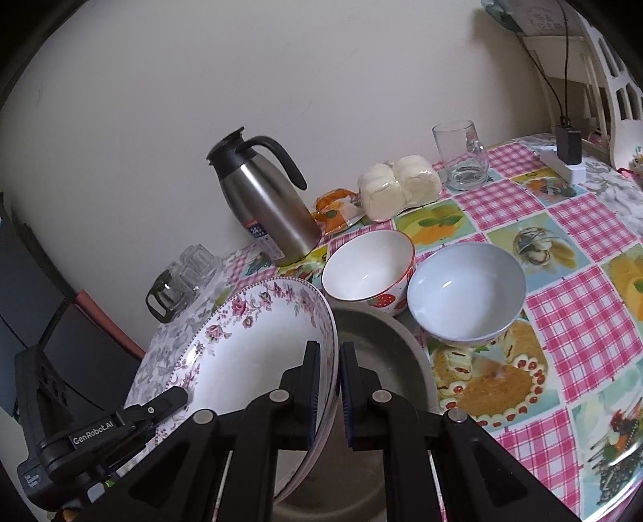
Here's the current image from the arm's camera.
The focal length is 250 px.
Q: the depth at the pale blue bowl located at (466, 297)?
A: 22.5 cm or so.
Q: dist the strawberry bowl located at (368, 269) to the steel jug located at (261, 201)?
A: The distance is about 22.9 cm.
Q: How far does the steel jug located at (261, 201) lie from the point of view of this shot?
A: Roughly 41.2 cm.
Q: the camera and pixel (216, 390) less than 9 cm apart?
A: No
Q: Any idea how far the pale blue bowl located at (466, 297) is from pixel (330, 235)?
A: About 31.3 cm.
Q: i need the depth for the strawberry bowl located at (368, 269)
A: Approximately 32.6 cm.
